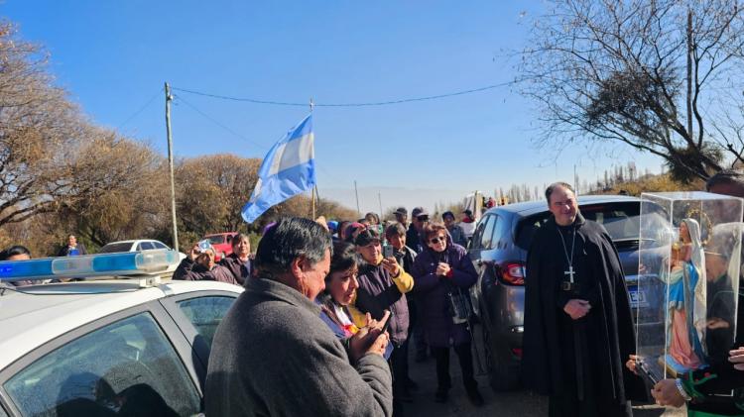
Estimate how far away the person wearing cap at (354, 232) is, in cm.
618.8
